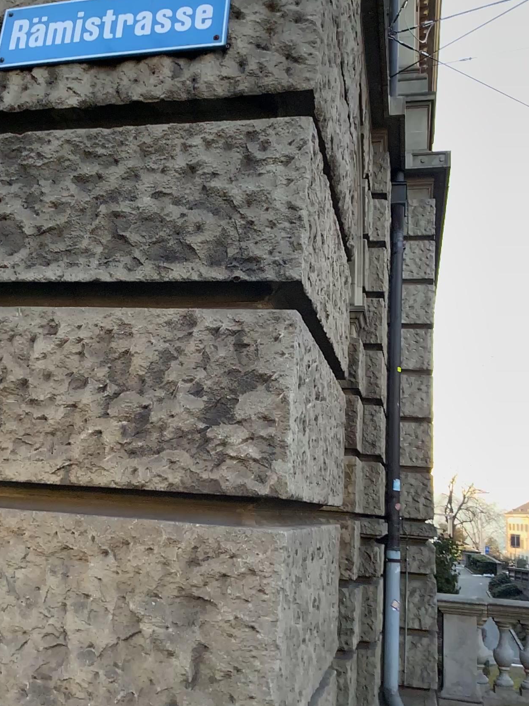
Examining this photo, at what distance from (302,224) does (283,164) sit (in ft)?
0.53

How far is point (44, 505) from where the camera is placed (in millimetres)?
1658

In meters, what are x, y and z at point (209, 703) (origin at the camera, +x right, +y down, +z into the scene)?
(-0.11, 0.72, 1.43)

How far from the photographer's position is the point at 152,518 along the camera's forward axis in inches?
60.9

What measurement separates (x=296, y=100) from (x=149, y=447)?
3.12ft

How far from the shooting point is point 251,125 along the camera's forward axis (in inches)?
67.8

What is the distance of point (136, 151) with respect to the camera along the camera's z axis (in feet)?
5.86

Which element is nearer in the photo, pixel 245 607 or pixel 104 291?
pixel 245 607

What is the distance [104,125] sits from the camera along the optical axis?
6.12ft

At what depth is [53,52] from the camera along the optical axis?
6.18 ft

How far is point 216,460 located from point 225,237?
1.80ft

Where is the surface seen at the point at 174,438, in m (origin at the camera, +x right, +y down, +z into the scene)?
(-0.21, 0.20, 1.58)

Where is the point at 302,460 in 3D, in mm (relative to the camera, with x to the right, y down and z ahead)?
(98, 279, 1768)

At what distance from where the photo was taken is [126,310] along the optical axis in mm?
1689

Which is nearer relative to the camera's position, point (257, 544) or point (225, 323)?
point (257, 544)

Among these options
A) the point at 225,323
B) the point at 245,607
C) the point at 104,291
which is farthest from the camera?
the point at 104,291

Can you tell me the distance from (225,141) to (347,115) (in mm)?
319

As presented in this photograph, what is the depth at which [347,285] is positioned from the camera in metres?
1.74

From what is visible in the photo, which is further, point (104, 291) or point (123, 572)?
point (104, 291)

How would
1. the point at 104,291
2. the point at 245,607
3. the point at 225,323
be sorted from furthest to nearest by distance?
the point at 104,291, the point at 225,323, the point at 245,607

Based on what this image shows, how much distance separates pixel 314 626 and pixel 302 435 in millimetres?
601

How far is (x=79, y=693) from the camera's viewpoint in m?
1.49

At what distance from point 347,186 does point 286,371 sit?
0.50 metres
